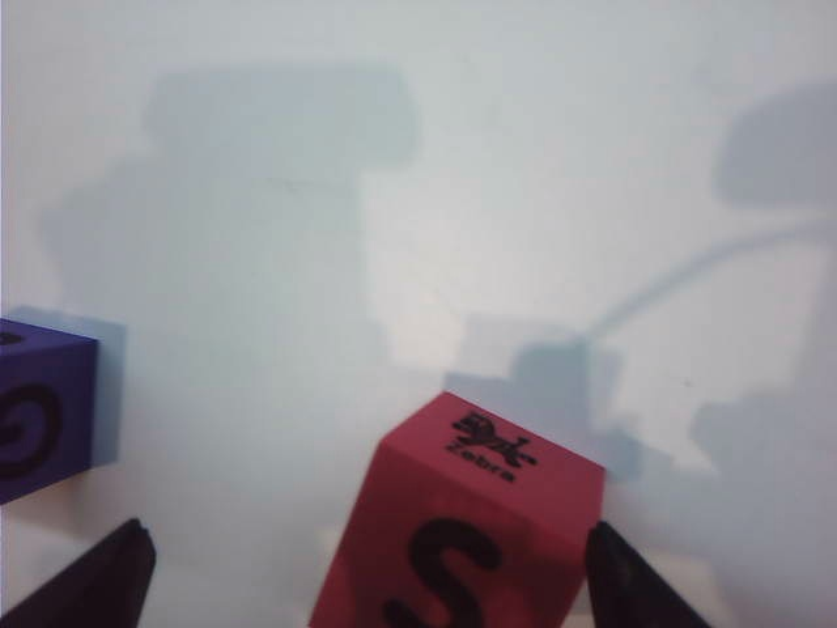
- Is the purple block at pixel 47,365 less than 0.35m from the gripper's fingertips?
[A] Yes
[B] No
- [A] Yes
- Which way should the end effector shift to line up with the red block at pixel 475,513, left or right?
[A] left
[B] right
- [B] right
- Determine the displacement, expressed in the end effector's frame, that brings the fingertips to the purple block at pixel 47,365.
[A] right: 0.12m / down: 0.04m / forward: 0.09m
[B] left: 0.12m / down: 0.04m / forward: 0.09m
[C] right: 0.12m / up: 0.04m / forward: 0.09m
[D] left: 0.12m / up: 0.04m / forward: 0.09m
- [B] left: 0.12m / down: 0.04m / forward: 0.09m
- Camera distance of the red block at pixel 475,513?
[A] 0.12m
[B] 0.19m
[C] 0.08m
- [A] 0.12m
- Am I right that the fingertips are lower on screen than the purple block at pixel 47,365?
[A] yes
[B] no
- [A] yes
